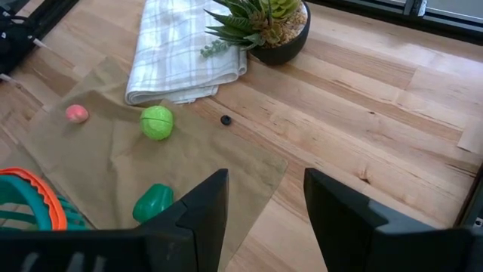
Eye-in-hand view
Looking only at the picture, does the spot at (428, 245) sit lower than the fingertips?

yes

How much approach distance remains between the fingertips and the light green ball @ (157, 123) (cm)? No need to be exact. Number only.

24

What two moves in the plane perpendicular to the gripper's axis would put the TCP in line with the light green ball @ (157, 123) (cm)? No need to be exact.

left 14, down 5

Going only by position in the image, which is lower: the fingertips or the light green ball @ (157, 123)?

the fingertips

